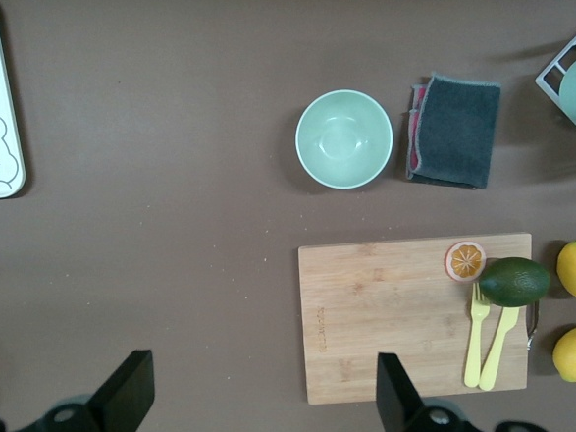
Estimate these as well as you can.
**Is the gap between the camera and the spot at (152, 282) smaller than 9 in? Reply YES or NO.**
NO

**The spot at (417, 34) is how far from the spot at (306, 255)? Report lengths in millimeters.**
They're about 332 mm apart.

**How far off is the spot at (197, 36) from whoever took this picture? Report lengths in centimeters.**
50.6 cm from the camera.

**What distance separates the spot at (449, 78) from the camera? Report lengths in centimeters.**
Roughly 51.1 cm.

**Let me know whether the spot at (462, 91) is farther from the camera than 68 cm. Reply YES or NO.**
NO

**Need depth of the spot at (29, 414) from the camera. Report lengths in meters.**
The spot at (29, 414) sits about 0.575 m away.

